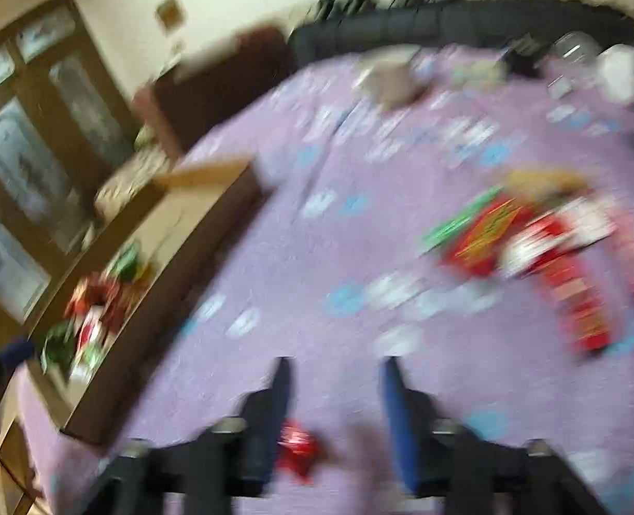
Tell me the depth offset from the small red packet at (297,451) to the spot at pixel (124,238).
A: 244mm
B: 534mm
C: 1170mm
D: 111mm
A
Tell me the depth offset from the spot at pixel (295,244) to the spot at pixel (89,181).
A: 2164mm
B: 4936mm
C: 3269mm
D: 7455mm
A
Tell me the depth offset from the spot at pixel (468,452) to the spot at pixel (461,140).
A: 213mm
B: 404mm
A
